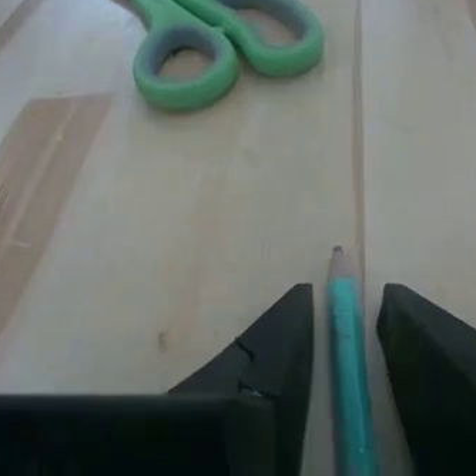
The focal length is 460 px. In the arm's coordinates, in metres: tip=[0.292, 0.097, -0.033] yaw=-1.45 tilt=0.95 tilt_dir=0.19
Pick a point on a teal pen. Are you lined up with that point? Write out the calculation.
Teal pen: at (354, 426)
Spot straight below the gripper: (350, 300)
Gap right in the image ≈ -0.001 m
Gap up in the image ≈ -0.029 m
Image right, in the arm's axes = (cos(yaw), sin(yaw)) = (cos(-1.45), sin(-1.45)) = (0.121, -0.993)
Image up, in the arm's axes = (-sin(yaw), cos(yaw)) = (0.993, 0.121)
Move = gap right × image right + gap up × image up = -0.001 × (0.121, -0.993) + (-0.029) × (0.993, 0.121) = (-0.029, -0.003) m
Target = tip + move = (0.292, 0.097) + (-0.029, -0.003) = (0.263, 0.094) m
Distance to move = √((-0.029)² + (-0.003)²) = 0.029 m
Lined up (within 0.02 m)? 0.029 ≥ 0.02, so no
